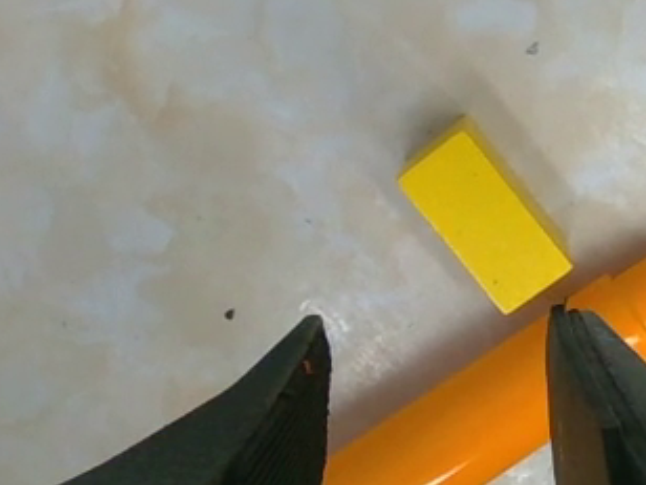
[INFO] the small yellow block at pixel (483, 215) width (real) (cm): 2.6
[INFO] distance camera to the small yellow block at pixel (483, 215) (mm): 251
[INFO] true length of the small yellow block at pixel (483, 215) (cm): 5.1
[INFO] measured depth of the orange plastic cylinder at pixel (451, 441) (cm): 26.3
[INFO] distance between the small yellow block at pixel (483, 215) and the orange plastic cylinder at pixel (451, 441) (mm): 67
